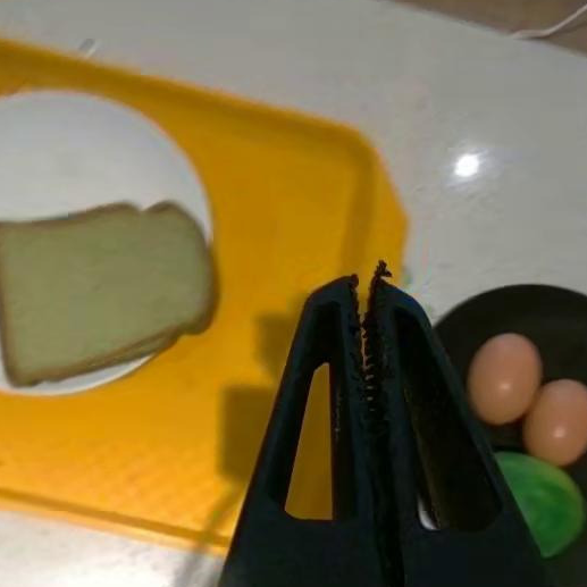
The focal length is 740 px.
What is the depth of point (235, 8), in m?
0.541
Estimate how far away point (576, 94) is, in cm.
55.7
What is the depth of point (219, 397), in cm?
47.5
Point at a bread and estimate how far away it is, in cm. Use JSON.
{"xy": [101, 271], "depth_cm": 45.1}
